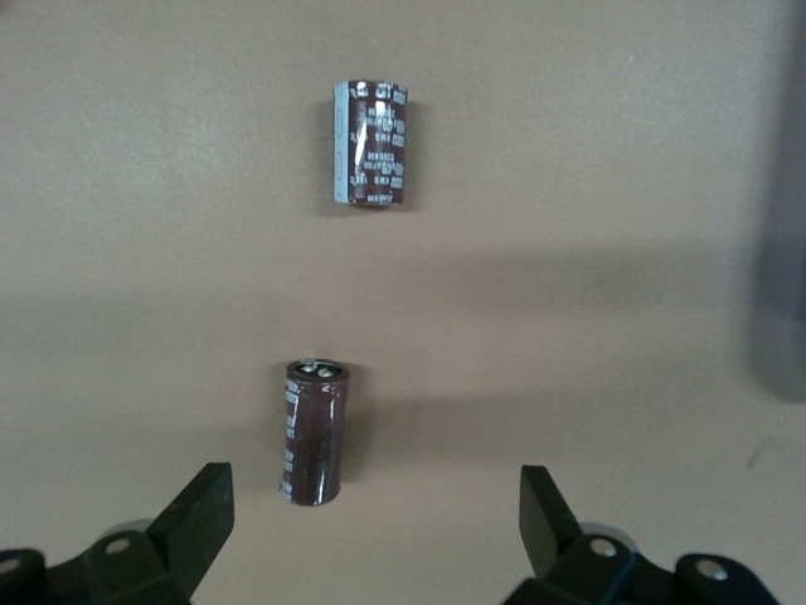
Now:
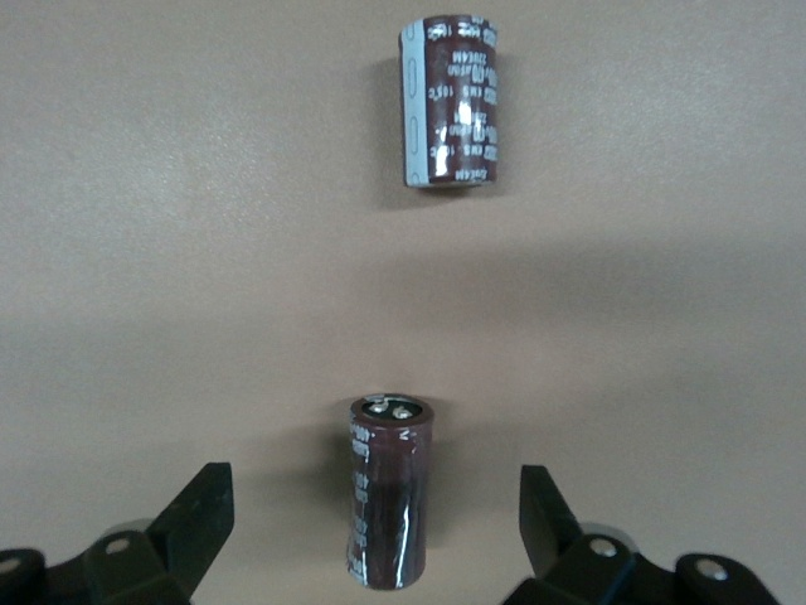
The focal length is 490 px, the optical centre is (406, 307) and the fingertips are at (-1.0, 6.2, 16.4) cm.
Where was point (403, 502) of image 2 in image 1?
[323, 440]
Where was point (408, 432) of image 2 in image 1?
[329, 387]
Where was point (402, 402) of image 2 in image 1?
[327, 365]
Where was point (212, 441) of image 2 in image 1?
[179, 389]
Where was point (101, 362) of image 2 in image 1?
[93, 321]
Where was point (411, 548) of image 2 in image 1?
[329, 476]
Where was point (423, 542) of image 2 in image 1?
[339, 470]
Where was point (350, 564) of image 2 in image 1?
[280, 486]
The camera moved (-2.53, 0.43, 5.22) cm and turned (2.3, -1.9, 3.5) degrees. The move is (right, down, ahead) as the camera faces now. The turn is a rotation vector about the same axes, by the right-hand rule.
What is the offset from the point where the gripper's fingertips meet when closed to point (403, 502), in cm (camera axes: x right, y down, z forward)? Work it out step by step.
In image 1: (323, 440)
Lens distortion: small
Without the rotation = (323, 440) rotated by (-2.3, 1.9, -3.5) degrees = (348, 465)
Shift in x = 348 - 403 = -55 px
Pixels from centre = 348 - 406 = -58 px
Depth = (focal length × move right - pixels from centre × move ahead) / shift = (490 × (-2.53) - (-58) × 5.22) / (-55) = (-1239.7 - (-302.76)) / (-55) = -936.94 / (-55) = 17.0 cm
Right of the camera = (x - centre x) × depth / focal length = (403 - 406) × 17.0 / 490 = -0.1 cm
Down from the camera = (y - centre y) × depth / focal length = (502 - 307) × 17.0 / 490 = 6.8 cm
From the fingertips = (right, down, depth) - fingertips = (-0.1, 6.8, 17.0) - (-1.0, 6.2, 16.4) = (0.9, 0.6, 0.6) cm
If I closed now, would that point be between the fingertips? maybe
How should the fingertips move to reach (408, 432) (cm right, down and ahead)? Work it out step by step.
In image 1: (329, 387)
Lens distortion: small
Without the rotation = (329, 387) rotated by (-2.3, 1.9, -3.5) degrees = (351, 411)
Shift in x = 351 - 408 = -57 px
Pixels from centre = 351 - 406 = -55 px
Depth = (focal length × move right - pixels from centre × move ahead) / shift = (490 × (-2.53) - (-55) × 5.22) / (-57) = (-1239.7 - (-287.1)) / (-57) = -952.6 / (-57) = 16.7 cm
Right of the camera = (x - centre x) × depth / focal length = (408 - 406) × 16.7 / 490 = 0.1 cm
Down from the camera = (y - centre y) × depth / focal length = (432 - 307) × 16.7 / 490 = 4.3 cm
From the fingertips = (right, down, depth) - fingertips = (0.1, 4.3, 16.7) - (-1.0, 6.2, 16.4) = (1.1, -1.9, 0.3) cm
If I closed now, would that point be between the fingertips? no
